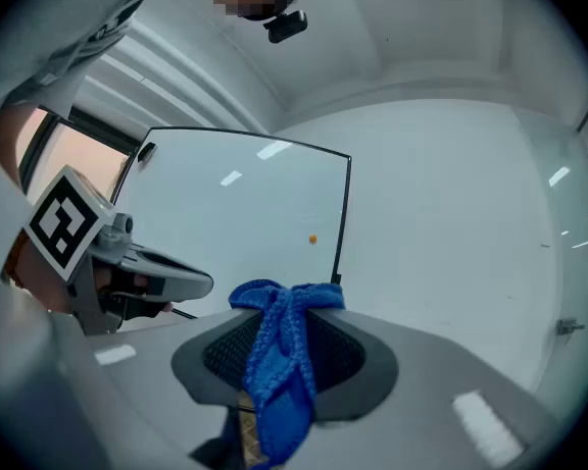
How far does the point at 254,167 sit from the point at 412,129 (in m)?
1.075

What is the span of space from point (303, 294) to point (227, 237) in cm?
55.2

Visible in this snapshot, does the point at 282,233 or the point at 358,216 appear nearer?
the point at 282,233

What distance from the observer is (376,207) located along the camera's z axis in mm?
801

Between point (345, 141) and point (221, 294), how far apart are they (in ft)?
4.175

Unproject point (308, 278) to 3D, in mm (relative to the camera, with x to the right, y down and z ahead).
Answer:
(58, 172, 593)

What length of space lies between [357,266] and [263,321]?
0.776 metres

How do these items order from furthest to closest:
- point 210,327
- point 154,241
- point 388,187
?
point 388,187 > point 154,241 > point 210,327

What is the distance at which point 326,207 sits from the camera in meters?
0.644

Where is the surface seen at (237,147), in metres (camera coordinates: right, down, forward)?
(-0.268, -0.419, 0.646)

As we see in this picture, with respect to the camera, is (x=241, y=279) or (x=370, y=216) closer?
(x=241, y=279)

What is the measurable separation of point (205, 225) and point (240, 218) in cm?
15.0

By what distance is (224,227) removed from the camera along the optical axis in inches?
23.06

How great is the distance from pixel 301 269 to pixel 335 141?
1.057m

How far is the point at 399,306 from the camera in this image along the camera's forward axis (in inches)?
24.57

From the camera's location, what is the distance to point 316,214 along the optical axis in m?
0.635

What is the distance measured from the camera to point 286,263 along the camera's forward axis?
1.944 ft

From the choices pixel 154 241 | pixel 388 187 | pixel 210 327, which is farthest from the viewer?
pixel 388 187

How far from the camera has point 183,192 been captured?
58.5 centimetres

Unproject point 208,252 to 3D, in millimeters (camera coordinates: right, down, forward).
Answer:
(-339, 71, 565)

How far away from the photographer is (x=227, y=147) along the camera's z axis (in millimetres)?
641

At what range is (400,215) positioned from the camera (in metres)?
0.720

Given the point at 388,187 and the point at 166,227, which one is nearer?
the point at 166,227
